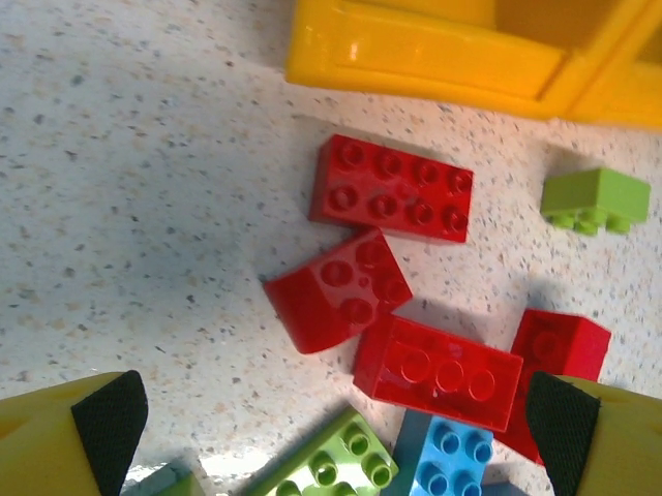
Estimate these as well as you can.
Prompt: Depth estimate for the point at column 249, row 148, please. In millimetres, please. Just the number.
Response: 159

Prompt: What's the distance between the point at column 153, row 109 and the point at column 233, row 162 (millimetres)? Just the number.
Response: 34

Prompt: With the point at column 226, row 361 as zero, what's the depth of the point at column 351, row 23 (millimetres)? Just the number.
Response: -25

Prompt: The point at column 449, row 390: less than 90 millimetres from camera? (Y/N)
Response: N

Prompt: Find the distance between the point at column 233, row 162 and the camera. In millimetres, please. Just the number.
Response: 157

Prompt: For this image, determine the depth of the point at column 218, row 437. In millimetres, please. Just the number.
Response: 151

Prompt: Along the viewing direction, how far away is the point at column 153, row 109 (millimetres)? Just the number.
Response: 148

